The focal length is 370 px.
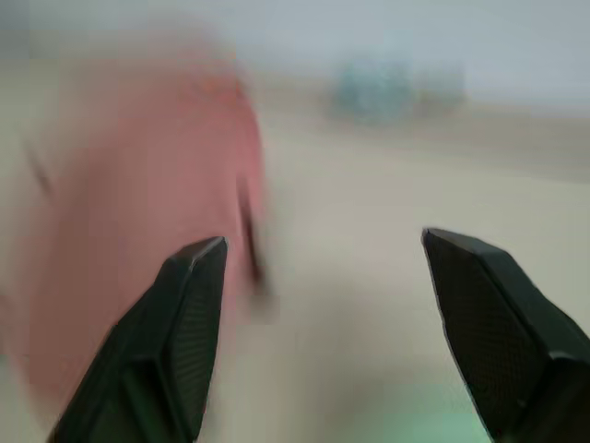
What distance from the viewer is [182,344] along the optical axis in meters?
0.07

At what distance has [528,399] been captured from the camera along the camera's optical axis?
2.39 inches

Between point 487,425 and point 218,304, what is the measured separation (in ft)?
0.20

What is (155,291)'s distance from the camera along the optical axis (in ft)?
0.23

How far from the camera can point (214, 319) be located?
0.275ft

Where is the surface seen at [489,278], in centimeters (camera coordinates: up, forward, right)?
(-1.1, 6.9, 3.8)

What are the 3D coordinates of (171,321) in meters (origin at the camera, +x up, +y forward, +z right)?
(-0.017, 0.063, -0.020)

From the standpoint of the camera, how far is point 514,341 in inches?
2.45

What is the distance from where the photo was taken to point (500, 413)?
67 mm

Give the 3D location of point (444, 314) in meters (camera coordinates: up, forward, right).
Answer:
(-0.023, 0.089, 0.038)

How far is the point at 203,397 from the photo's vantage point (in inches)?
3.00

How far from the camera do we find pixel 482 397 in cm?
7.2

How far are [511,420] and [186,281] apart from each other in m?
0.06

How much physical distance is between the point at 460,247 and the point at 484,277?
11 millimetres

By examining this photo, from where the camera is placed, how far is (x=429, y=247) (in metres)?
0.10
